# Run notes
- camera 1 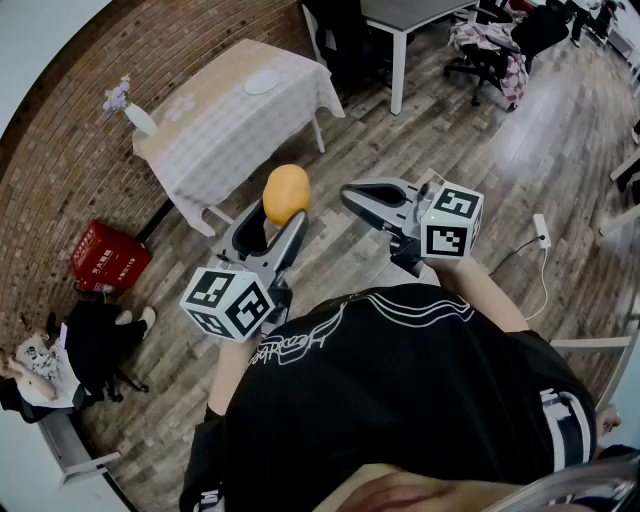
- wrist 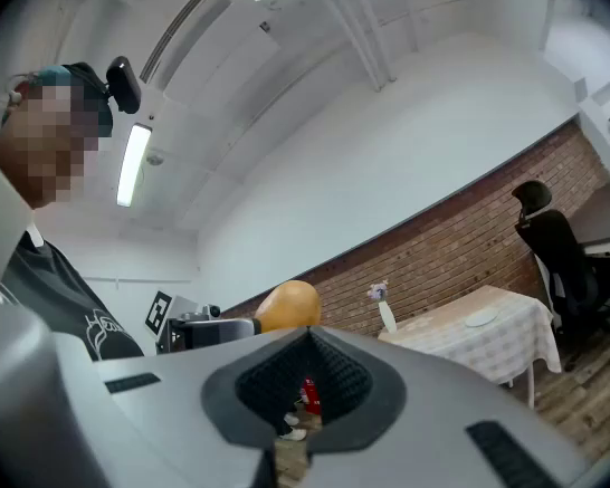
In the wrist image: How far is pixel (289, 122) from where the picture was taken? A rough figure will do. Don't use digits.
six feet

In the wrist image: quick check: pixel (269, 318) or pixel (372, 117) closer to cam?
pixel (269, 318)

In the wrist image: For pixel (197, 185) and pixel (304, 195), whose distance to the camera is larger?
pixel (197, 185)

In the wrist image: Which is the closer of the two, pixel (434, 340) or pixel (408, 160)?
pixel (434, 340)

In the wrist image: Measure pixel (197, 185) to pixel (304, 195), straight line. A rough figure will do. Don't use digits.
six feet

